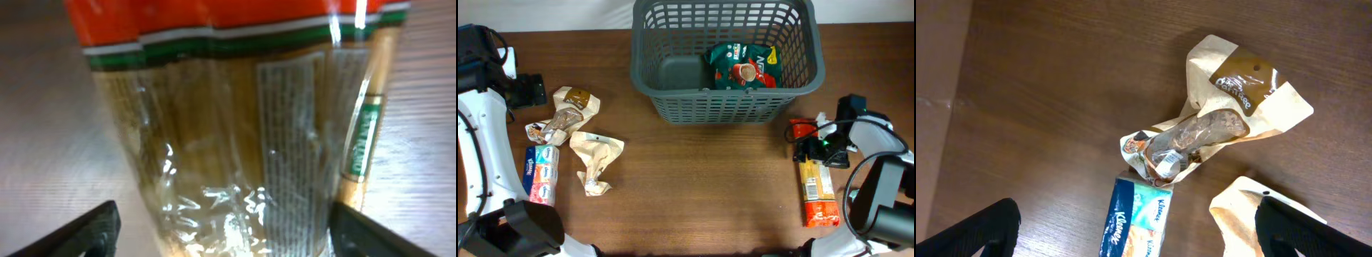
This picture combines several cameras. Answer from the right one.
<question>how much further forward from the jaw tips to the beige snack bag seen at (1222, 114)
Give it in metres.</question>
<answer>~0.176 m</answer>
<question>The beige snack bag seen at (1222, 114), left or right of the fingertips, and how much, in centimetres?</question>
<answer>9.1 cm to the right</answer>
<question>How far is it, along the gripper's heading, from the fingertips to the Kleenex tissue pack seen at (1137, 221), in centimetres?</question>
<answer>~13.5 cm</answer>
